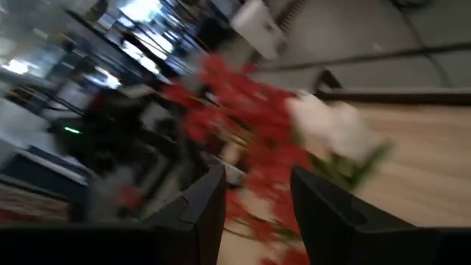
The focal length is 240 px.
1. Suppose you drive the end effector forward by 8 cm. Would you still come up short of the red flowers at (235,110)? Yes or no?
yes
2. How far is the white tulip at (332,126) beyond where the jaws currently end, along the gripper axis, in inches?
3.2
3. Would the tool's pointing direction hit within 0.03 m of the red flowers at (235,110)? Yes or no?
yes
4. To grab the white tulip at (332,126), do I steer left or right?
right
